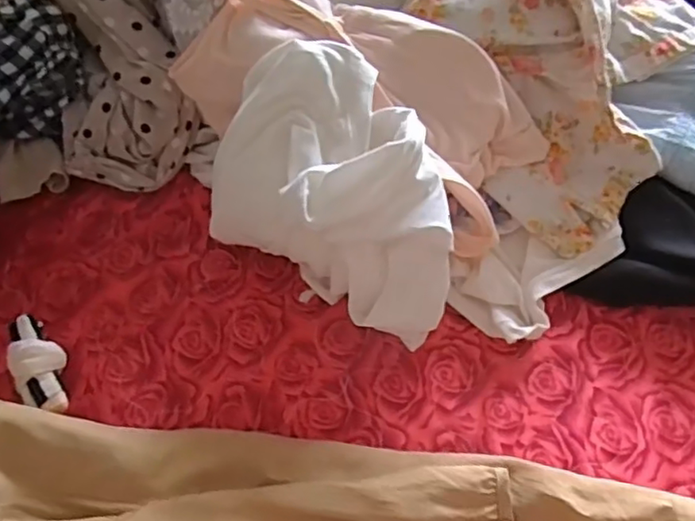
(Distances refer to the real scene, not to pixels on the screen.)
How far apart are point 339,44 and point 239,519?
1.277 ft

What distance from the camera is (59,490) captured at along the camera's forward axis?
18.67 inches

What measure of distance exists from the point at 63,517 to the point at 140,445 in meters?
0.075

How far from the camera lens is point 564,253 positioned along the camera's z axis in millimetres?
560

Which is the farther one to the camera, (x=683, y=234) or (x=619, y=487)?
(x=683, y=234)

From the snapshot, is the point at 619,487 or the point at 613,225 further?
the point at 613,225

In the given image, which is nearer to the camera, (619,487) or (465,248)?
(619,487)

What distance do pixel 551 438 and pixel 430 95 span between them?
304 millimetres

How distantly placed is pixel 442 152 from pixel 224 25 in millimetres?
238

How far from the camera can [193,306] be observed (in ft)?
1.884

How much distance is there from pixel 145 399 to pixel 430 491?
0.248 metres

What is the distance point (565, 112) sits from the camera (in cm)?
57.3

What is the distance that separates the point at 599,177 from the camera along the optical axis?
584mm

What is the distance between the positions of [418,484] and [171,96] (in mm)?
426

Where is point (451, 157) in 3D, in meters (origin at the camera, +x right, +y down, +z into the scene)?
(0.091, -0.090, 0.541)

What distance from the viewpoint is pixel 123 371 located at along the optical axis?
0.547 metres

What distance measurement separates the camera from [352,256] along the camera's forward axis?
1.657 ft

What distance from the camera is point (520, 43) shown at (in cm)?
56.2

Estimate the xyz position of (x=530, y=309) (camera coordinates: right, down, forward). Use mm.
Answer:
(159, 42, 538)

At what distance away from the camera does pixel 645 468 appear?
1.607ft

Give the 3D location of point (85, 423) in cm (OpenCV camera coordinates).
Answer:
(-20.5, 12.7, 49.4)
